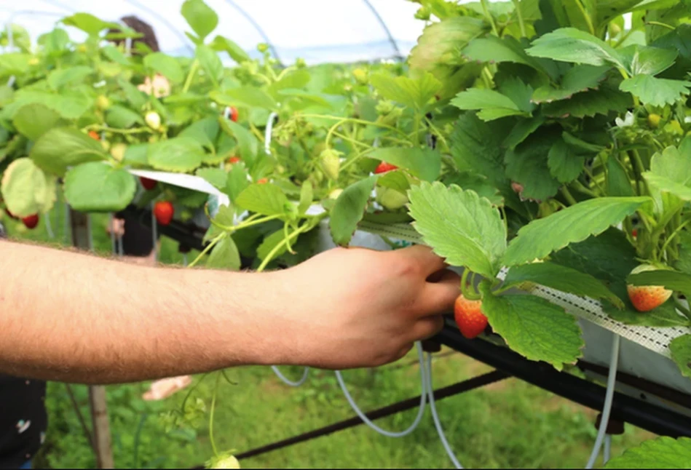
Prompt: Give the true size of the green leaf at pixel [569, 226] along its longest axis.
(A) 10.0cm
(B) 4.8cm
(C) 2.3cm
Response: (A) 10.0cm

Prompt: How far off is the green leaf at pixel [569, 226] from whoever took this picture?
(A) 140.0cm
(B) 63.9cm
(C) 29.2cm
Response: (B) 63.9cm

